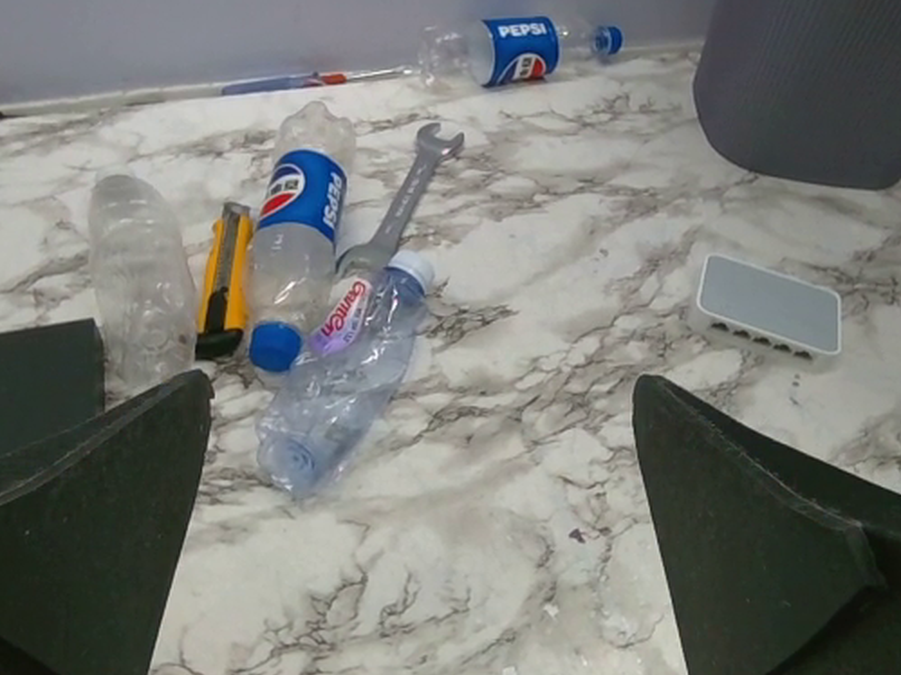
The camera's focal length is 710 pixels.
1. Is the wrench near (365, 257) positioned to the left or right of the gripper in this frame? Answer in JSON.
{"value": "left"}
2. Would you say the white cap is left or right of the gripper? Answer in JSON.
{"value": "left"}
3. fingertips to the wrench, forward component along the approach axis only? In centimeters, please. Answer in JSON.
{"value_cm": 28.3}
